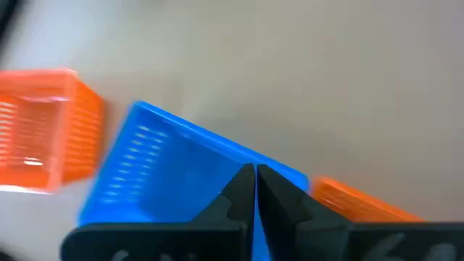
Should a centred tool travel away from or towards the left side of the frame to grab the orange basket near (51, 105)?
towards
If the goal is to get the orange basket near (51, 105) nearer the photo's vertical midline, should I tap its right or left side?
left
